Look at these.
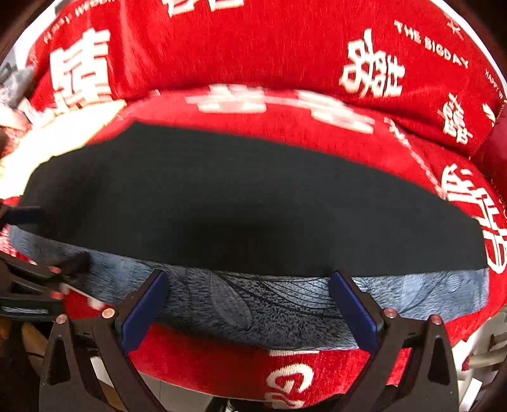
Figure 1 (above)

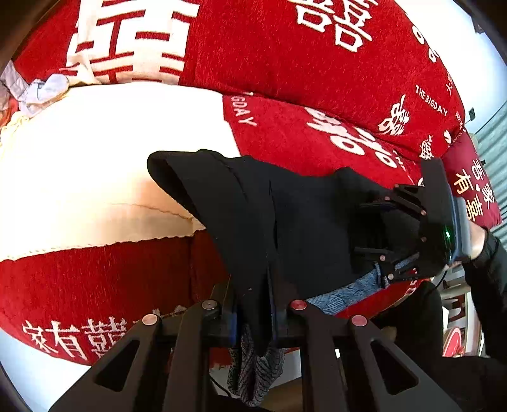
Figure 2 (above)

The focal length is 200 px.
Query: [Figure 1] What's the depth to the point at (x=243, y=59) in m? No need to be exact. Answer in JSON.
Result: {"estimate_m": 0.31}
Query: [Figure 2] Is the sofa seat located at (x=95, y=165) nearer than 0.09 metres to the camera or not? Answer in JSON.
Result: {"estimate": false}
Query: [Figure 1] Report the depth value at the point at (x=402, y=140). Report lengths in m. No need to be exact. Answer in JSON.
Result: {"estimate_m": 0.29}
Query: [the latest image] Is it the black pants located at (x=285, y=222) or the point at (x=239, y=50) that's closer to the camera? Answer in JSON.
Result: {"estimate": "black pants located at (x=285, y=222)"}
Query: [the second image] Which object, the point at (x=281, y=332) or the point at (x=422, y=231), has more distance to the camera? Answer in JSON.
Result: {"estimate": "point at (x=422, y=231)"}
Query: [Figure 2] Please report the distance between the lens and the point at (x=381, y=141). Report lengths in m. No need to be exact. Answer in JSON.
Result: {"estimate_m": 0.59}
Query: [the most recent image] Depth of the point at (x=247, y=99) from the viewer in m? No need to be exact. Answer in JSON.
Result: {"estimate_m": 0.41}
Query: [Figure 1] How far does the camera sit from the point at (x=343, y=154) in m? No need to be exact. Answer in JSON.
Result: {"estimate_m": 0.22}
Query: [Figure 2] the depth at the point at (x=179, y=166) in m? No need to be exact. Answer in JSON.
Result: {"estimate_m": 0.13}
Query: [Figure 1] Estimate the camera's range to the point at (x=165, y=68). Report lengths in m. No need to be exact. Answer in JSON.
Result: {"estimate_m": 0.33}
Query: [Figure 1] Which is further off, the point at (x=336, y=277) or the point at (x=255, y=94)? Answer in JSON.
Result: {"estimate": "point at (x=255, y=94)"}
